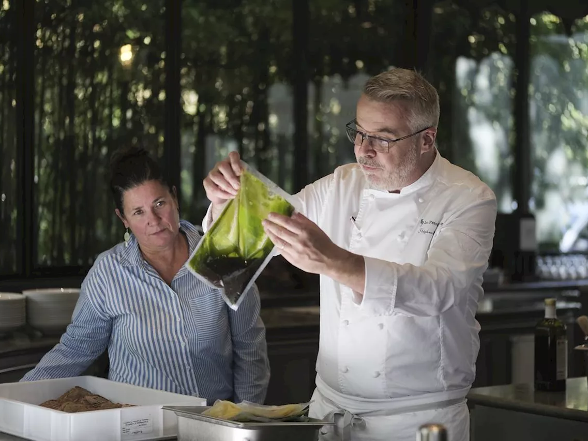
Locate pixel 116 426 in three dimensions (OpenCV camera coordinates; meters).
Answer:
(-0.40, 0.46, 2.08)

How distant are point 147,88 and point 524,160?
137 inches

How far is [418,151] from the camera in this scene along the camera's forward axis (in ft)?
7.72

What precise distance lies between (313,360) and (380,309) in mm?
2382

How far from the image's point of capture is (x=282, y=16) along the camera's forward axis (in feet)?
17.8

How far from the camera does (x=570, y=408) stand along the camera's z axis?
2.98 m

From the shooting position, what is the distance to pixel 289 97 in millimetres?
5508

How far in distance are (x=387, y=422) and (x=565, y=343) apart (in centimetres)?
111

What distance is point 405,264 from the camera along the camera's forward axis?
2.04 m

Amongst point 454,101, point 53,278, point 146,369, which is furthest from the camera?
point 454,101

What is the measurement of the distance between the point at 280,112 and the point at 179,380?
2978 mm

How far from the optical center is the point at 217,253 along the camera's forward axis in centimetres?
202

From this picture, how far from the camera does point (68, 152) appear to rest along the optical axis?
4.43m

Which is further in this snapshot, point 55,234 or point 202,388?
point 55,234

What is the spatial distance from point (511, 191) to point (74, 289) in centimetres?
421

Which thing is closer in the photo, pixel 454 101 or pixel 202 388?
pixel 202 388

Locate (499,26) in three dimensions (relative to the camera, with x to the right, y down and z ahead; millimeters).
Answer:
(1550, -1464, 7018)

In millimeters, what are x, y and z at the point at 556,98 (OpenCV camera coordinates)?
(2096, -976, 7439)

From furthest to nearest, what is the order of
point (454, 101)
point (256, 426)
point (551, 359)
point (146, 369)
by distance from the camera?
1. point (454, 101)
2. point (551, 359)
3. point (146, 369)
4. point (256, 426)

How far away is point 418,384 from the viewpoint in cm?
233

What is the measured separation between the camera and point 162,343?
272 cm

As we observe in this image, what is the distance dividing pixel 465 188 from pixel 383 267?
1.55 feet

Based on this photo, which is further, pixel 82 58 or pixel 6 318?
pixel 82 58
